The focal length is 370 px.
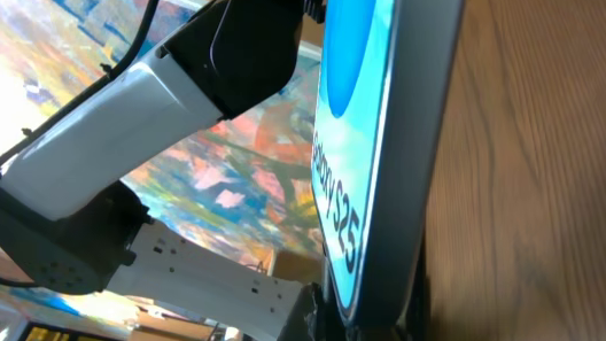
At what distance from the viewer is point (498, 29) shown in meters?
0.507

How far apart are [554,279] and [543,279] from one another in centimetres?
1.2

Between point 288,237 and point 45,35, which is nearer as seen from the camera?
point 45,35

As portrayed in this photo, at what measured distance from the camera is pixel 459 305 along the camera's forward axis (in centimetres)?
41.3

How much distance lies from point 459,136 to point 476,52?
0.137 meters

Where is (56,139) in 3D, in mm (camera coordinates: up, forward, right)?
(20, 253, -162)

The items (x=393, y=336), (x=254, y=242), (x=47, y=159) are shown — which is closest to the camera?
(x=393, y=336)

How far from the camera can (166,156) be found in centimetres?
125.3

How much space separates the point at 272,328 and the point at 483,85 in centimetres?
41.7

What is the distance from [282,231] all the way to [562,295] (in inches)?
50.79

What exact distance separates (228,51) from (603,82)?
33.1cm

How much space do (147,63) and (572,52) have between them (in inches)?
15.59

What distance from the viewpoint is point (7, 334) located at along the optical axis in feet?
12.540

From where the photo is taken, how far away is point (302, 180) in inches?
48.16

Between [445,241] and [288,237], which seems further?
[288,237]

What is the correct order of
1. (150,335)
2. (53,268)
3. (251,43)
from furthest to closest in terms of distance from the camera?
(150,335) > (53,268) > (251,43)

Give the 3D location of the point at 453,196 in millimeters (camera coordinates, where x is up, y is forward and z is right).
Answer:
(-36, 493, 205)

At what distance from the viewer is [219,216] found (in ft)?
5.020

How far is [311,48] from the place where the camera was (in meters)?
0.801

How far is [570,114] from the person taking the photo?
13.39 inches

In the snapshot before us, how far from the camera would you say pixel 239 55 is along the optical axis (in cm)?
19.7

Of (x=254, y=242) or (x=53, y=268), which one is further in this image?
(x=254, y=242)

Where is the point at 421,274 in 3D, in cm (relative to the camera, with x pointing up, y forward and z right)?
(-14.2, 49.6, 16.2)
